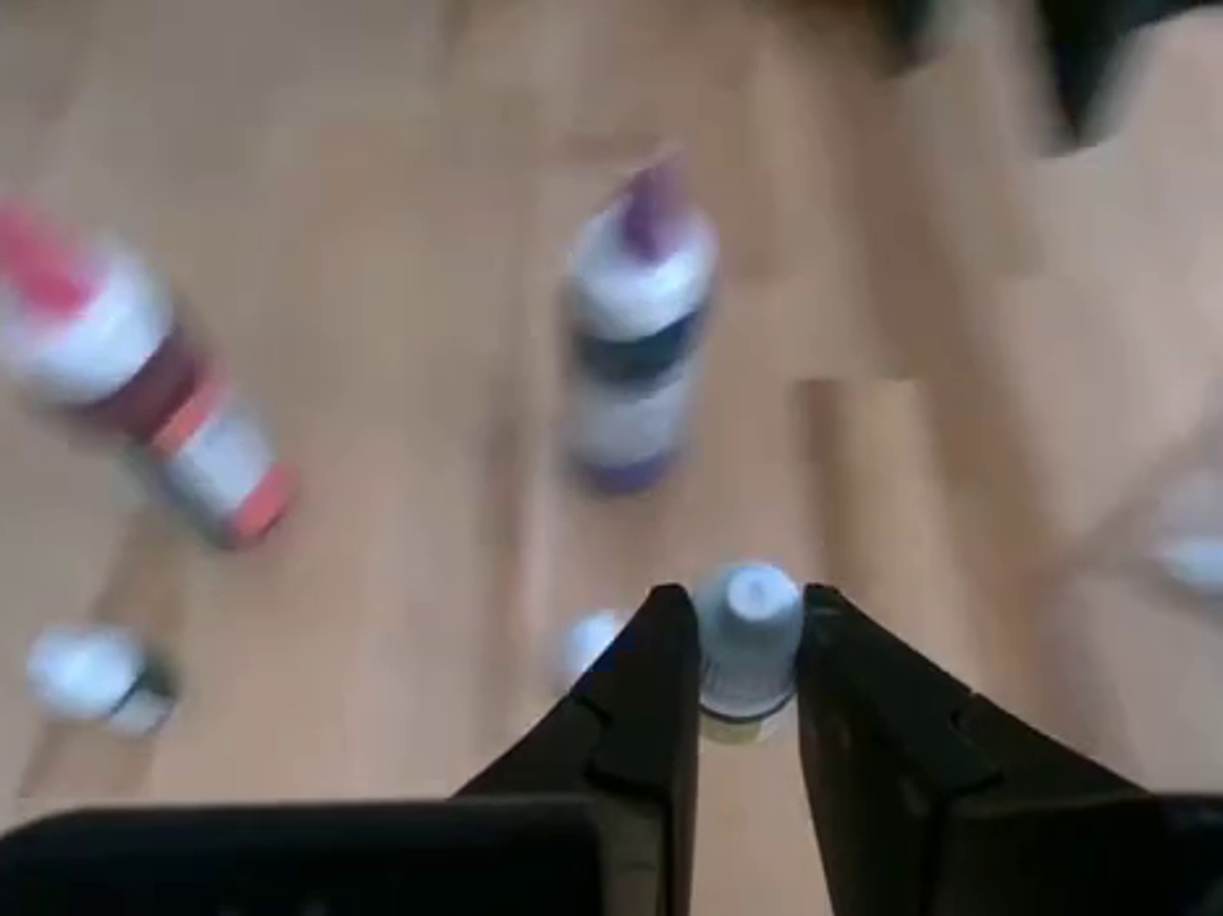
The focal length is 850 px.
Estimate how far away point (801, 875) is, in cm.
22.4
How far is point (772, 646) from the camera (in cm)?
9.9
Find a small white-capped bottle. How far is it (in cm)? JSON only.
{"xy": [641, 271], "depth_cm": 18.5}
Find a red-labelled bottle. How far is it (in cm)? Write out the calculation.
Location: (87, 339)
Opposite edges: (73, 419), (175, 317)
Apparent size = √((175 − 73)² + (419 − 317)²) = 144 px
True size ≈ 3.0 cm
Distance from the camera = focal length × true size ÷ apparent size = 850 × 3.0 ÷ 144 = 17.7 cm
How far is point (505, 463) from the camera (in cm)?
26.9
